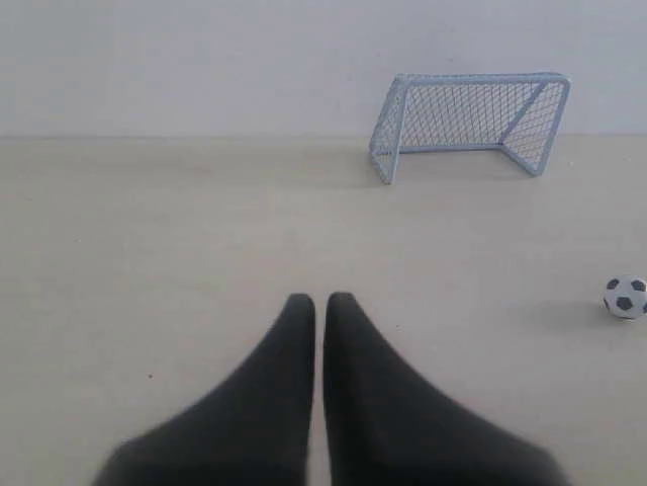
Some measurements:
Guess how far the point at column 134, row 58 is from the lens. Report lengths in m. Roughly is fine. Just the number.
0.63
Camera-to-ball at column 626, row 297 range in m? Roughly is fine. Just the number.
0.39
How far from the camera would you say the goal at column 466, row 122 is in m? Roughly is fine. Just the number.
0.69
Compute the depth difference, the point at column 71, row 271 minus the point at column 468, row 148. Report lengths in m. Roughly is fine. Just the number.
-0.26
